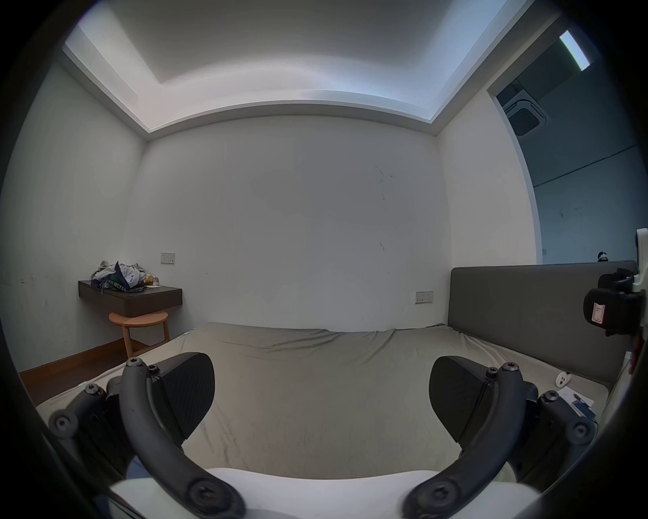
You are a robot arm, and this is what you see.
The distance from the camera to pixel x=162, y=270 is 131 cm.
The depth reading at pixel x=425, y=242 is 145 cm.
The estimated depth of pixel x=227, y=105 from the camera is 131 cm.
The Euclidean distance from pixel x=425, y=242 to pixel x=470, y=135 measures 103 cm.
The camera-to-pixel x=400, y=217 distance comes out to 145 cm.
